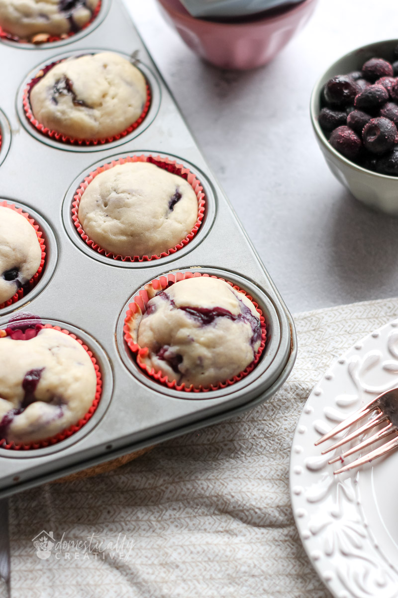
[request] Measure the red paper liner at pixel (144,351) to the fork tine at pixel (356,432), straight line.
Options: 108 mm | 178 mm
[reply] 108 mm
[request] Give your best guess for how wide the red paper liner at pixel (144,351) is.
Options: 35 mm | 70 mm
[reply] 70 mm
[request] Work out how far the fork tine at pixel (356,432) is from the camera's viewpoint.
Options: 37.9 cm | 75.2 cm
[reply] 37.9 cm
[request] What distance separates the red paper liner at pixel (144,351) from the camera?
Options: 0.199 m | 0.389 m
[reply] 0.389 m
